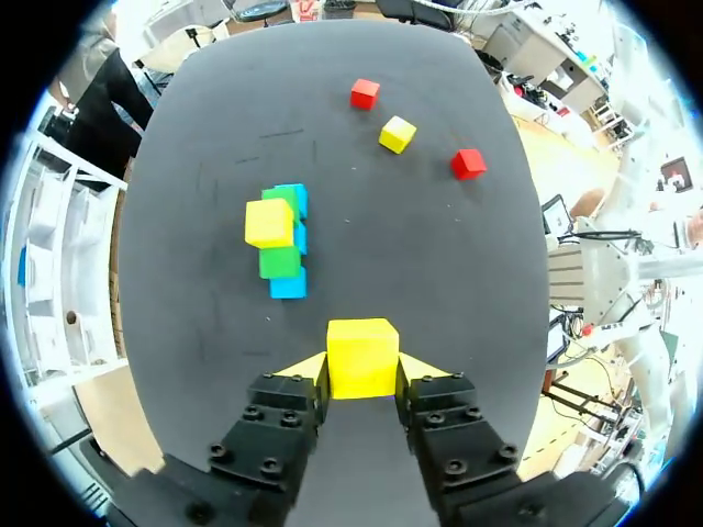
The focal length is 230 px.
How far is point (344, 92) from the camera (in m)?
0.263
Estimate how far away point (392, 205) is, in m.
0.256
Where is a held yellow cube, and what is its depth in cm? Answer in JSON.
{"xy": [363, 358], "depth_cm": 9.7}
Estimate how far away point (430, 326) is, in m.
0.250
